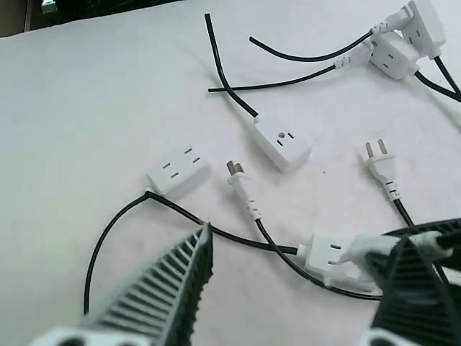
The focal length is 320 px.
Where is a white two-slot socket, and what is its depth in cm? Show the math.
Position in the image: (183, 169)
Endpoints: (152, 185), (203, 158)
Apparent size = √((203 − 152)² + (185 − 158)²) = 58 px
Real size ≈ 4.8 cm
Distance from the camera = focal length × real size ÷ apparent size = 320 × 4.8 ÷ 58 = 26.5 cm
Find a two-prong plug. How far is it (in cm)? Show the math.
Position in the image: (382, 165)
Endpoints: (371, 171), (395, 169)
Apparent size = √((395 − 371)² + (171 − 169)²) = 24 px
Real size ≈ 1.9 cm
Distance from the camera = focal length × real size ÷ apparent size = 320 × 1.9 ÷ 24 = 25.3 cm
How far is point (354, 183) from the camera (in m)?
0.27
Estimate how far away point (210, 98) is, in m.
0.33
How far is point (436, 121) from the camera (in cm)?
29.8
